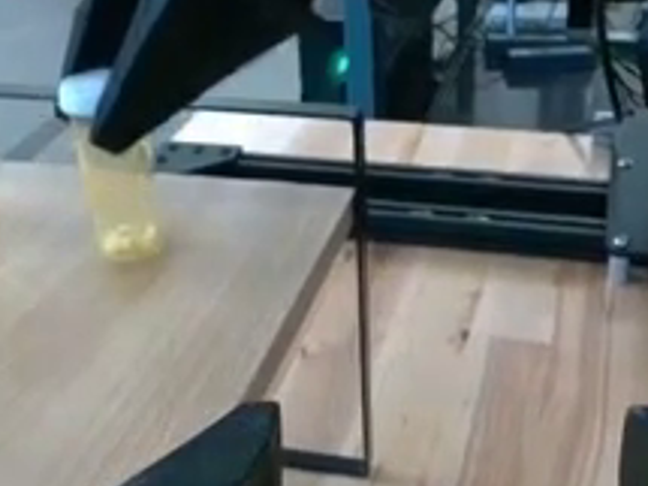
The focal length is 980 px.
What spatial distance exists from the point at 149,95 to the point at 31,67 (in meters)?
3.091

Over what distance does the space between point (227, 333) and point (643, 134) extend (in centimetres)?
45.8

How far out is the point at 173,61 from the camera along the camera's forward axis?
1.019ft

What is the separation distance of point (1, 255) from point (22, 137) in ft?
8.445

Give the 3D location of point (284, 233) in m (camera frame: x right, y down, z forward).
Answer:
(-0.013, -0.003, 0.344)

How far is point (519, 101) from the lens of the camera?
8.227 feet

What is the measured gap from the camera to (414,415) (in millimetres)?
478

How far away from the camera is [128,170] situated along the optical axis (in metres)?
0.341

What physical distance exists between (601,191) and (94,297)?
396 millimetres

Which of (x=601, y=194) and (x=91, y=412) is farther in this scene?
(x=601, y=194)

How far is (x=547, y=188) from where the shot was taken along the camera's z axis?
0.631 meters

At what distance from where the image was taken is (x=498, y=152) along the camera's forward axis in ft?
2.352

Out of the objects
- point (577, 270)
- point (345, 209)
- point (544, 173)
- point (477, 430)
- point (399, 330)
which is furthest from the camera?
point (544, 173)

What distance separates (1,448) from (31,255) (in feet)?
0.329

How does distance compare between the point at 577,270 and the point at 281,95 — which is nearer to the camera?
the point at 577,270

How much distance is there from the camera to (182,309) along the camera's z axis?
1.019 feet

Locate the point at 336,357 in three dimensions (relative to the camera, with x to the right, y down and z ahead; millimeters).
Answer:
(7, 61, 522)

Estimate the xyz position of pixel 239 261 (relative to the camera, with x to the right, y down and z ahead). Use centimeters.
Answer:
(-2.8, 0.6, 33.2)

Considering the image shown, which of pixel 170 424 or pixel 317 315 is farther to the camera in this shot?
pixel 317 315

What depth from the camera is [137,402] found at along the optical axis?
0.893ft

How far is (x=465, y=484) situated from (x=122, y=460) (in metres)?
0.221

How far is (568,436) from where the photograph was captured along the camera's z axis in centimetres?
45.7

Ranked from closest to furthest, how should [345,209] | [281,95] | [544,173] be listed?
[345,209], [544,173], [281,95]
